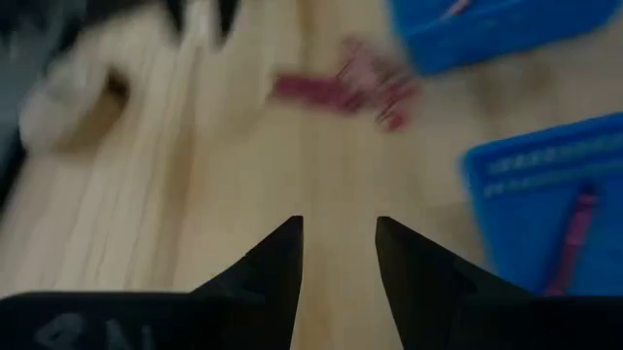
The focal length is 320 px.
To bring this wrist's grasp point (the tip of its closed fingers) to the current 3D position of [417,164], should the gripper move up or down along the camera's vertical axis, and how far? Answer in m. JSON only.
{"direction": "up", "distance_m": 0.028}

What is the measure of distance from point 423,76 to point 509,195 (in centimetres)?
11.3

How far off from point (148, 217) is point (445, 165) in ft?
0.859

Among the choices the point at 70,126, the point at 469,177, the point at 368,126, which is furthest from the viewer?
the point at 70,126

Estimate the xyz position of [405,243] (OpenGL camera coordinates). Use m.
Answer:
(0.024, -0.017, -0.082)

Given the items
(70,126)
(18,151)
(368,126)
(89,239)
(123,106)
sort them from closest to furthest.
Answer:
(368,126) → (89,239) → (70,126) → (123,106) → (18,151)

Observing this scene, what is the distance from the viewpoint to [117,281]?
10.93 inches

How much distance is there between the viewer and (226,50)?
13.90 inches

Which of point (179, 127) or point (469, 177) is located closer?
point (469, 177)

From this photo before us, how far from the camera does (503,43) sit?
218 millimetres

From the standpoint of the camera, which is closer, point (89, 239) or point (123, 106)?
point (89, 239)

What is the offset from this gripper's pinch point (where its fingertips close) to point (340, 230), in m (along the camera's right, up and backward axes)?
(0.009, -0.018, -0.114)

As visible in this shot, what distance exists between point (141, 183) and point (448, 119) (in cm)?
29.0

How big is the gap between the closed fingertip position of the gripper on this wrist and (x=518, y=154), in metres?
0.108

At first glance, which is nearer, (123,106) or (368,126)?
(368,126)

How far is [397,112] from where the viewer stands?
0.239m

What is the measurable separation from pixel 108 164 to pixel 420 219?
1.088 feet

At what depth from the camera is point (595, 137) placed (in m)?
0.150

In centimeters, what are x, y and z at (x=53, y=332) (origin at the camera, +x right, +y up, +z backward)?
(-2.8, -1.7, -3.4)

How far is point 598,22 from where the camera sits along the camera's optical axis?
0.208 meters

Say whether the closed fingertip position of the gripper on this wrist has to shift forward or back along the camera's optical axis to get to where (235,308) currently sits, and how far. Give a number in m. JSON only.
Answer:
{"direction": "back", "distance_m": 0.073}

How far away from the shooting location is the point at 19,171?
15.66 inches

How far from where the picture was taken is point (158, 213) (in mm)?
292

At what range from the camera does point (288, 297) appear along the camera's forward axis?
75mm

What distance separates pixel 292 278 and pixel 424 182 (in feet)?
0.524

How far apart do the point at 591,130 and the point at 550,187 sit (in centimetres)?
4.8

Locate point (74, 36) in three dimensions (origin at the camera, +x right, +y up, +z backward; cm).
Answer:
(-37.5, 22.2, -48.8)
